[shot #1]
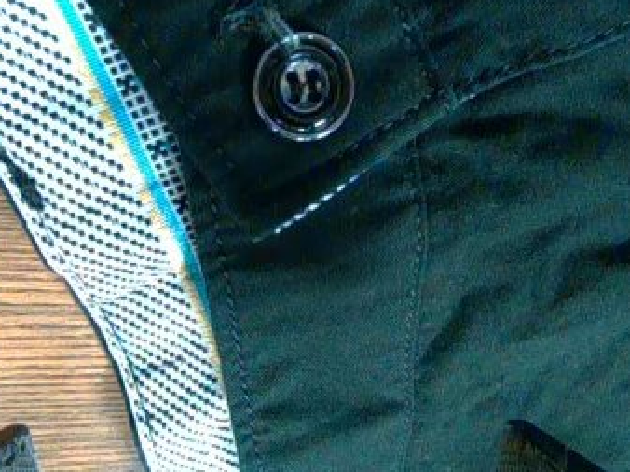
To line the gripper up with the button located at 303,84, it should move 0.006 metres right and 0.051 metres up.
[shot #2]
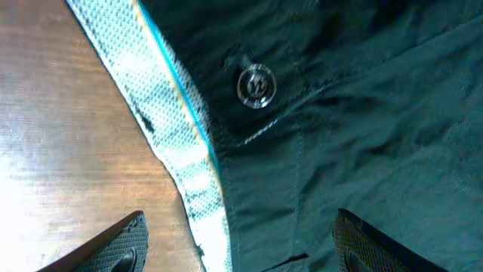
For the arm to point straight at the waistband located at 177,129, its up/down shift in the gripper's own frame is 0.029 metres up.
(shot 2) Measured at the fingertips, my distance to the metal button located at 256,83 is 0.056 metres.
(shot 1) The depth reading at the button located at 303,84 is 0.104 metres.
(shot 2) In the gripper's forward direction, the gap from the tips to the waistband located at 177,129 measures 0.023 metres.
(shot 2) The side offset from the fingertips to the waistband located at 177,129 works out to 0.026 metres left.
